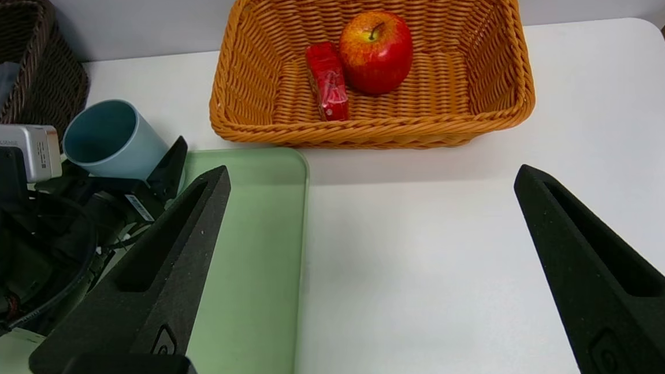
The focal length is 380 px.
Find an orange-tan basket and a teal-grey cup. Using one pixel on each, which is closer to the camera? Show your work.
Orange-tan basket: at (463, 97), depth ≈ 41.8 cm
Teal-grey cup: at (97, 134), depth ≈ 36.2 cm
Comparison: 36.2 < 41.8
Closer to the camera: teal-grey cup
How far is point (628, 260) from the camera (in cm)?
8.6
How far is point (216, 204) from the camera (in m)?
0.114
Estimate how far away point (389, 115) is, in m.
0.423
